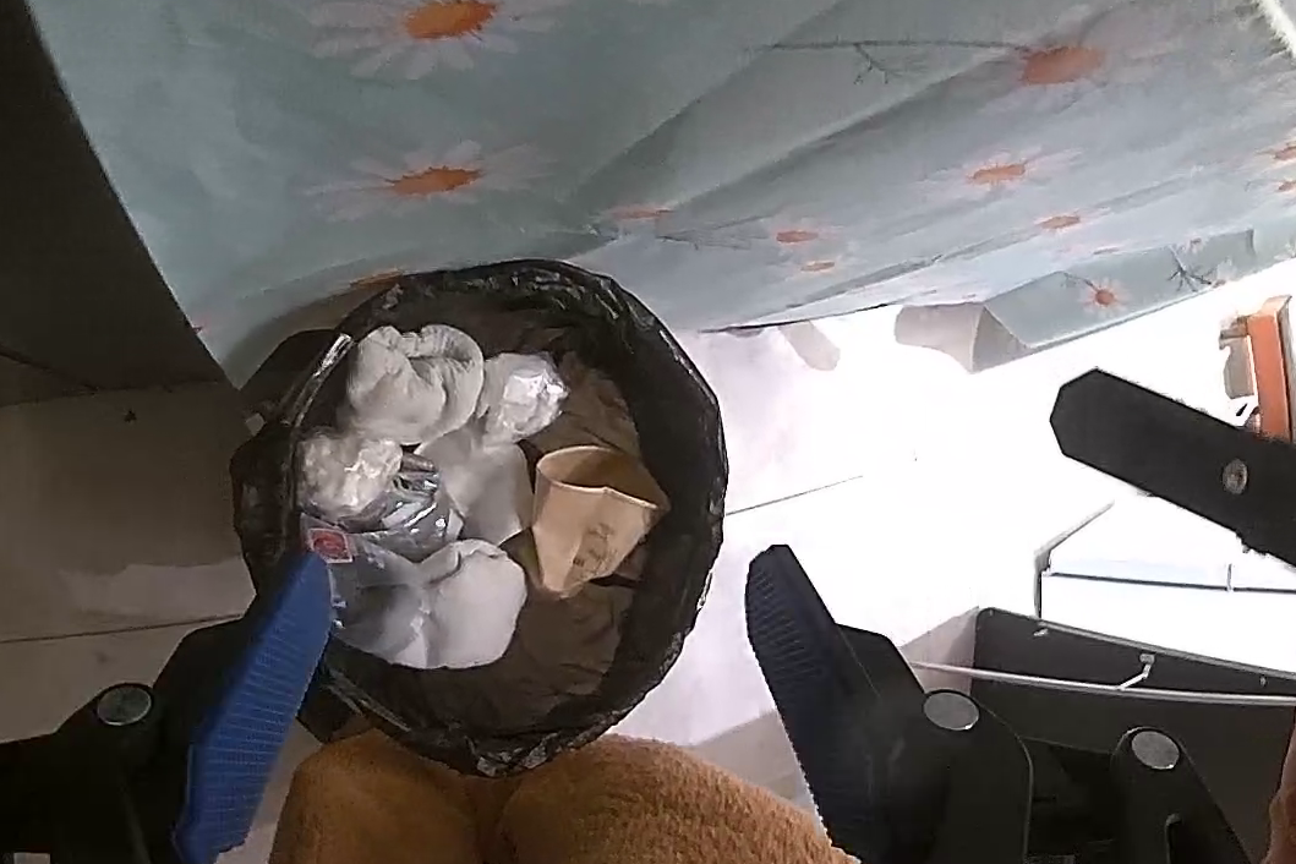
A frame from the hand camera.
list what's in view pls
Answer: A lined bin with tissues, plastic wrappers and a paper cup, a floral cloth, gripper jaws, a fuzzy brown fabric and a pale floor.
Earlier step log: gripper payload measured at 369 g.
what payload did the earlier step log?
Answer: 369 g
Report the depth value at the crushed brown paper cup at pixel (590, 519). Say it as you would aloud.
Answer: seventeen inches
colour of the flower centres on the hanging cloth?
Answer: orange
how wide would u say the crushed brown paper cup at pixel (590, 519) is
Say it as you would aloud.
Answer: three inches
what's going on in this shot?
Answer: A gripper camera looks down into a lined trash bin holding crumpled tissues, clear plastic and a paper cup, next to a hanging floral cloth.
